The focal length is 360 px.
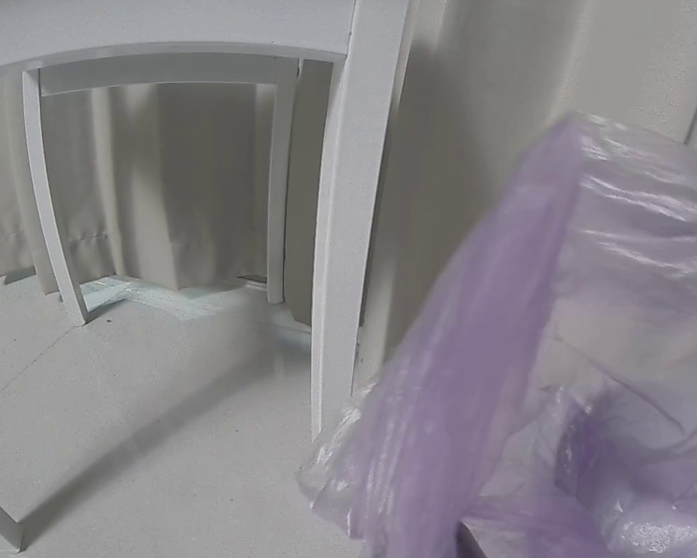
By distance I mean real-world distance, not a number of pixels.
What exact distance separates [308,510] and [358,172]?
0.969ft

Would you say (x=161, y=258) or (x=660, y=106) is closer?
(x=660, y=106)

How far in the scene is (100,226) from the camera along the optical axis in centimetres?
54.6

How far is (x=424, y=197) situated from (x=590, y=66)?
210 millimetres

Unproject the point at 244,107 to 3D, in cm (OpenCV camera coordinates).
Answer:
(-14.9, -23.8, 48.1)

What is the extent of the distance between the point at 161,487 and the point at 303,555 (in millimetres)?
169

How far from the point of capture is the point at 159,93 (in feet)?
1.41

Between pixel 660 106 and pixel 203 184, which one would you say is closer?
pixel 660 106

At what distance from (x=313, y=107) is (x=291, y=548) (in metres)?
0.46

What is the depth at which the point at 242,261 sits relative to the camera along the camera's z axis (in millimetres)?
582

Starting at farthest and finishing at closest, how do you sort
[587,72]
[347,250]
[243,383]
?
1. [243,383]
2. [587,72]
3. [347,250]

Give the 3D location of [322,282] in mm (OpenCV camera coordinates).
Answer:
(-16, 2, 217)

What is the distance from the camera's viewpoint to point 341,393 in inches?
9.37

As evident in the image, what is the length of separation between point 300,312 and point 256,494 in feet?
0.86

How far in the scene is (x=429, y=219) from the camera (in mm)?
366

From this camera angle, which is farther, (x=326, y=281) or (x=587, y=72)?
(x=587, y=72)

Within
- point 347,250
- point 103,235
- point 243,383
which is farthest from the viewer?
point 103,235

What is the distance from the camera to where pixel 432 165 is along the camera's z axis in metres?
0.33

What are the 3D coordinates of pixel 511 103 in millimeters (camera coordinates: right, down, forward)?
(159, -187, 326)

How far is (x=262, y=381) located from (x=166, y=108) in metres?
0.38

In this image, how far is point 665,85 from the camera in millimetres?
215

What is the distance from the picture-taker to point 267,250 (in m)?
0.56

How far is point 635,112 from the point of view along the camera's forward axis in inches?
9.51
